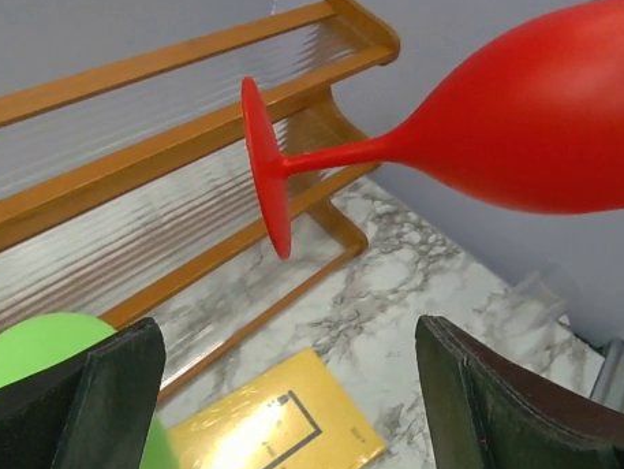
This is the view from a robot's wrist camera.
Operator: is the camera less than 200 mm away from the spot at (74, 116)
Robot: no
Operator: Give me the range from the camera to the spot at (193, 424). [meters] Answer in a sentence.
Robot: The distance between the lens and the spot at (193, 424) is 0.558 m.
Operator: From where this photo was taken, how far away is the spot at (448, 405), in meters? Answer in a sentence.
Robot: The spot at (448, 405) appears at a camera distance of 0.117 m.
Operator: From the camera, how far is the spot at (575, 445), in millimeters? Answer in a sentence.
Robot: Seen from the camera, the spot at (575, 445) lies at a depth of 61 mm.
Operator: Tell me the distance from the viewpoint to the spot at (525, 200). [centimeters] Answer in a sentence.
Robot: The distance between the lens and the spot at (525, 200) is 20.0 cm.
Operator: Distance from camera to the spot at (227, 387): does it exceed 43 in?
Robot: no
